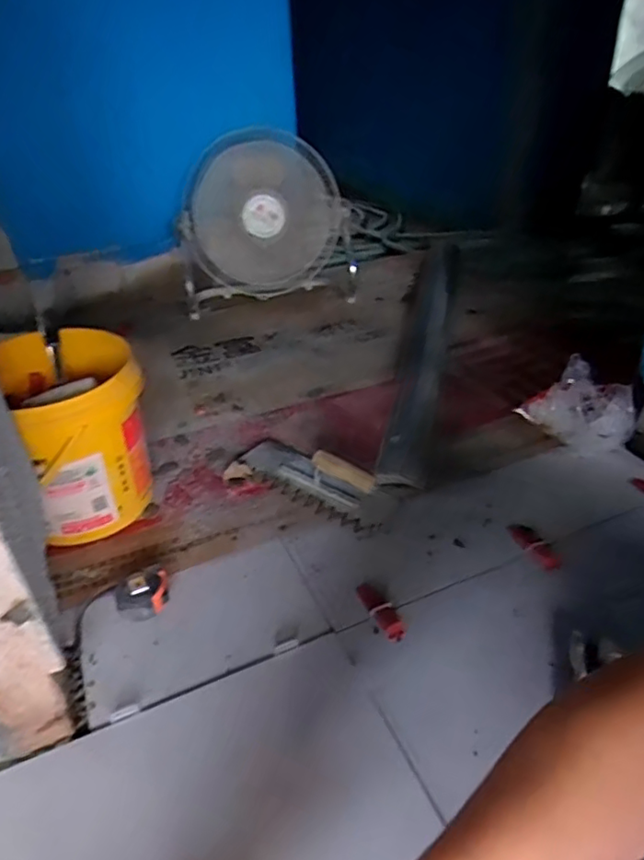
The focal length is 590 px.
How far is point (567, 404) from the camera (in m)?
0.972
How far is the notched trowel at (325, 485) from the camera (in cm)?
93.7
